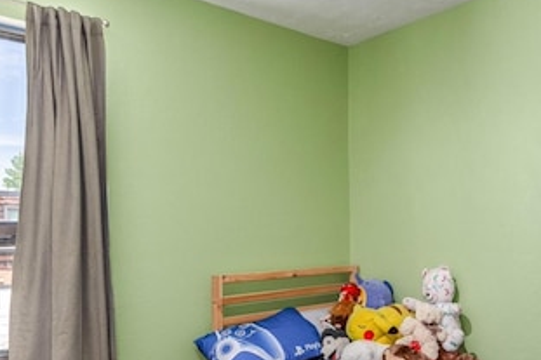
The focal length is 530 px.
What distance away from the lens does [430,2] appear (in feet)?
9.83

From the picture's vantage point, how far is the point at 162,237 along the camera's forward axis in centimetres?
294

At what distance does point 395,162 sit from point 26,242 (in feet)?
6.77

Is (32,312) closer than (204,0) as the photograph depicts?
Yes

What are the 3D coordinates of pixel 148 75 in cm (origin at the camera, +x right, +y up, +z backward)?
(-60, 53, -297)

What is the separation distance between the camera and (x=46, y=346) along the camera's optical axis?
8.24 ft

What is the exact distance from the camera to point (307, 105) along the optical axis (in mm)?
3558

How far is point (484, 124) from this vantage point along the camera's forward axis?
2808 millimetres

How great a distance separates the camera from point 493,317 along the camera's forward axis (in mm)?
2683

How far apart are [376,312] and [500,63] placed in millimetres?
1508

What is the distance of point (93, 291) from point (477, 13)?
2423mm

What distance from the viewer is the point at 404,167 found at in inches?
130

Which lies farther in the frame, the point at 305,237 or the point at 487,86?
the point at 305,237

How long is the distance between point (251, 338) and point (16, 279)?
1.11 metres

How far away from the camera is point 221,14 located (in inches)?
128

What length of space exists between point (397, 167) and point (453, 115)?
0.52 meters

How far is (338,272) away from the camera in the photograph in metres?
3.52

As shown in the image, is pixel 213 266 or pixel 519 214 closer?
pixel 519 214

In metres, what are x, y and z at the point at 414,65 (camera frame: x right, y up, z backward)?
(0.90, 0.70, -3.26)

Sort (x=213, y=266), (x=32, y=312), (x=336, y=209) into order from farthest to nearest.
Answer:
(x=336, y=209) → (x=213, y=266) → (x=32, y=312)

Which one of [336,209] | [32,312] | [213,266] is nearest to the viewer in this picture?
[32,312]

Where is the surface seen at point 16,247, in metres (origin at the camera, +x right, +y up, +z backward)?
(-1.06, -0.30, -2.49)

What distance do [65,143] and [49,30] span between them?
49cm
